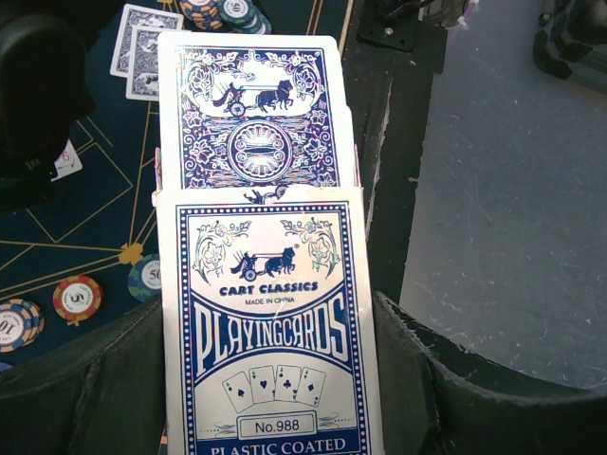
Comparing how far pixel <281, 284> and pixel <119, 373> are from the camera, the nearer is pixel <119, 373>.
Comparing how far pixel <241, 315> and pixel <116, 295> are from the camera, the nearer is pixel <241, 315>.
Comparing how far pixel <243, 275> and pixel <357, 99> are from the camera, the nearer is pixel <243, 275>.
The camera is separated from pixel <578, 65> by 19.5 in.
